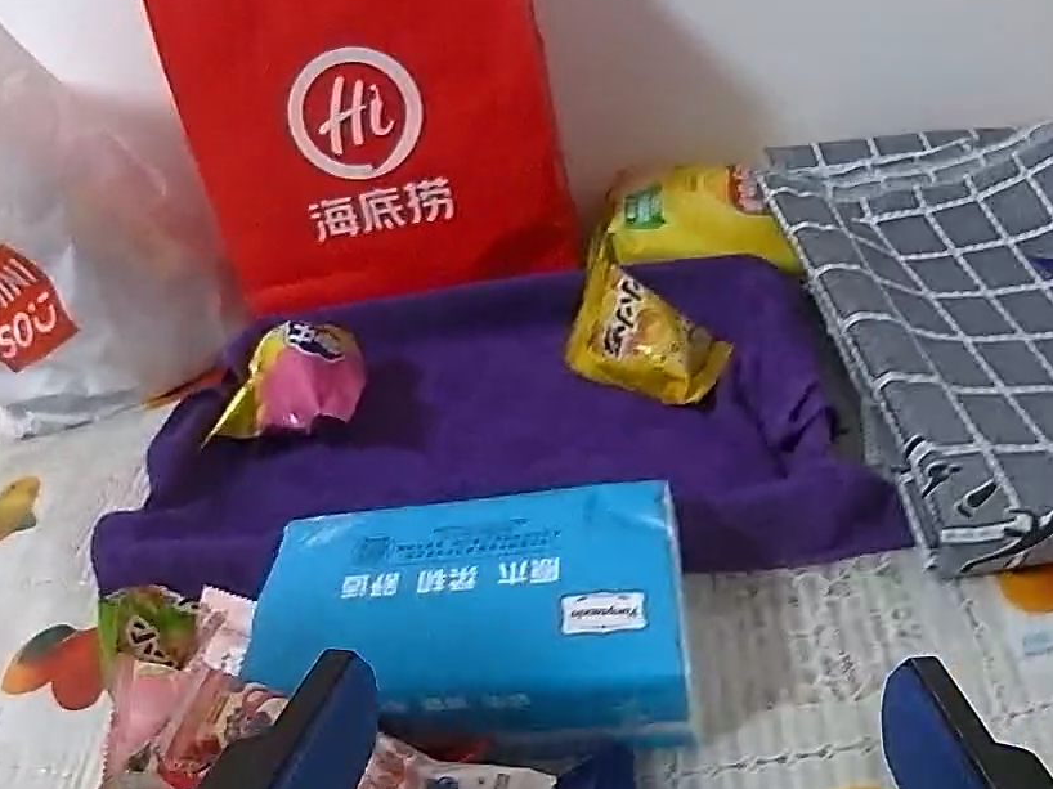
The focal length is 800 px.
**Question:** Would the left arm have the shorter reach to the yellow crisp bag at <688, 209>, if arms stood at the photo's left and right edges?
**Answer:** no

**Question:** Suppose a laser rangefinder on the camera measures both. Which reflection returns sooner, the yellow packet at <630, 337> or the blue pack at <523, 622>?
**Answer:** the blue pack

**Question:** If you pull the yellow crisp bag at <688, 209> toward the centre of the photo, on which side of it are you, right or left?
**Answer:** left

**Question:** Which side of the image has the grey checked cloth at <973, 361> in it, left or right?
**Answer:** right

